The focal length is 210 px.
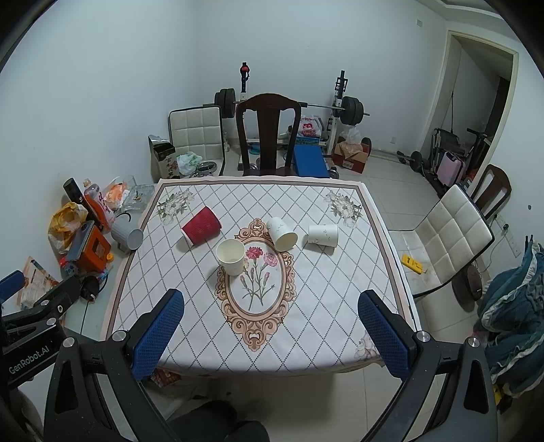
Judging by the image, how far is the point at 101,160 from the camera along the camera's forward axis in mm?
673

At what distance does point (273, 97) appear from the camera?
3.745 feet

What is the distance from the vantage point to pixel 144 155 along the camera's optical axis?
3.462 feet

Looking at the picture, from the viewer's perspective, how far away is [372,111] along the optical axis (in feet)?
6.875

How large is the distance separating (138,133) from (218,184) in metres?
0.679

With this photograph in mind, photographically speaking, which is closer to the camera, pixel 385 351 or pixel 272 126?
pixel 385 351

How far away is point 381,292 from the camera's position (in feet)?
1.741

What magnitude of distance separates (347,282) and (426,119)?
3045mm

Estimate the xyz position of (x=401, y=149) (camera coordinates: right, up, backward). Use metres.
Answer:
(1.940, 1.199, -2.481)

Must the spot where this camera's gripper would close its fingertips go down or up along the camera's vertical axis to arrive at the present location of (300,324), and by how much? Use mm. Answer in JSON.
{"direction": "down", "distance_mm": 195}

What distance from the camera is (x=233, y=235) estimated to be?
65.3 centimetres

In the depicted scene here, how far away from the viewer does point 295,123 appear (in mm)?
1262

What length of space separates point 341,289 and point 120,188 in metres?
0.943

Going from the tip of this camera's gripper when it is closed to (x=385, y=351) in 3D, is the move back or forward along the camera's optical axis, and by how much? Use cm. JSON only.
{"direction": "back", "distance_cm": 5.3}

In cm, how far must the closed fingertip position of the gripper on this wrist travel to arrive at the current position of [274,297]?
41.9

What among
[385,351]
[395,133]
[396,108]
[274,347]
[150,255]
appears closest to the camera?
[385,351]

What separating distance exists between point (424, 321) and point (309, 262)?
116.6 cm

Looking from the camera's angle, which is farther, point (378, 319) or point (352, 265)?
point (352, 265)

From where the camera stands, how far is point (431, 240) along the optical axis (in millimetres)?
933

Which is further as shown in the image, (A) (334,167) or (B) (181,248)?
(A) (334,167)

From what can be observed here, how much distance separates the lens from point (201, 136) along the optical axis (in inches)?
54.25

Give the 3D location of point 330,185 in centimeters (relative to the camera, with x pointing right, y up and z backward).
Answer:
(25.3, 19.1, -83.9)

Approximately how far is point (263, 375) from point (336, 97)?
2341mm

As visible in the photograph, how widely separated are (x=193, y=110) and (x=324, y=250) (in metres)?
1.328

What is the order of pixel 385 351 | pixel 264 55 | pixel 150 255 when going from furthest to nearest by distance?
pixel 264 55 > pixel 150 255 > pixel 385 351

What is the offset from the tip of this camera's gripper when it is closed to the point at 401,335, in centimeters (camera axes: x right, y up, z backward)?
(5.6, -0.9, 6.0)

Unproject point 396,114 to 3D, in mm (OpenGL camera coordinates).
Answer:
(1660, 1533, -2068)
